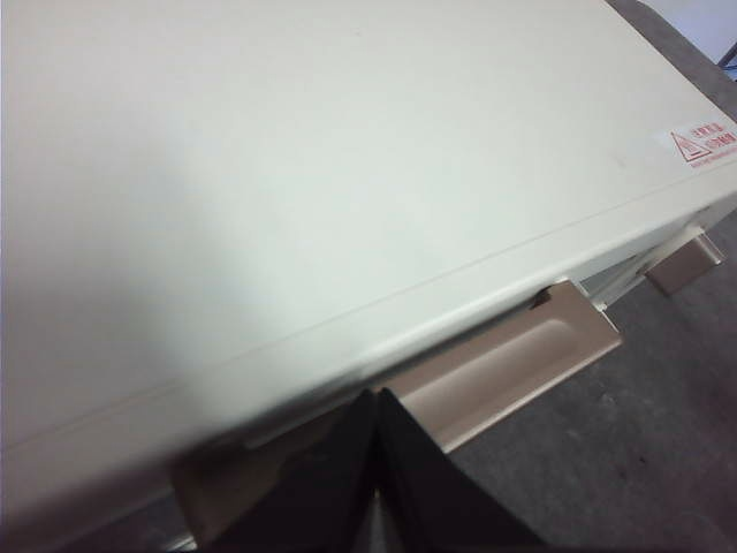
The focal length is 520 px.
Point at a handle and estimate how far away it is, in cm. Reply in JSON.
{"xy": [495, 369], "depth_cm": 14.8}
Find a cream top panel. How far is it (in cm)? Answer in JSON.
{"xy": [324, 173], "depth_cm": 15.7}
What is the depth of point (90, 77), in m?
0.16
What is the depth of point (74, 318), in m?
0.12
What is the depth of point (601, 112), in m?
0.21
